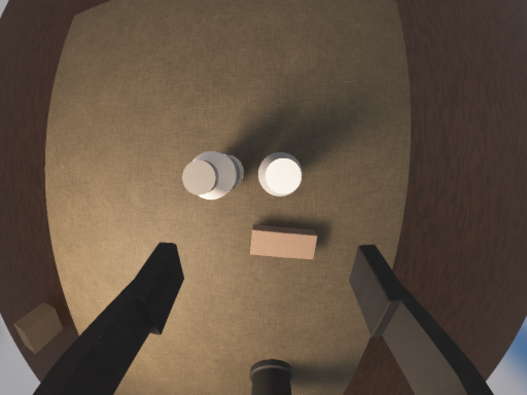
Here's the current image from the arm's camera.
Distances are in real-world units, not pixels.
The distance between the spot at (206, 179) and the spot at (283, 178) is 6.5 centimetres.
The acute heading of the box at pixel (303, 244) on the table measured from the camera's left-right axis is 6 degrees.
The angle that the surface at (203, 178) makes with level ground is 0 degrees.
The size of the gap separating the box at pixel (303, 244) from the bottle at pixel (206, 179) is 6.1 centimetres.
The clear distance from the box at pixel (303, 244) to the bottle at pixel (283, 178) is 5.8 centimetres.
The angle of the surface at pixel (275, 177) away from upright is 90 degrees.
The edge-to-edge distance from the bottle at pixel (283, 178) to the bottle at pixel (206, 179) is 2.4 centimetres.
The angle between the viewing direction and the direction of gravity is 8 degrees.
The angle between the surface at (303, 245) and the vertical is 90 degrees.
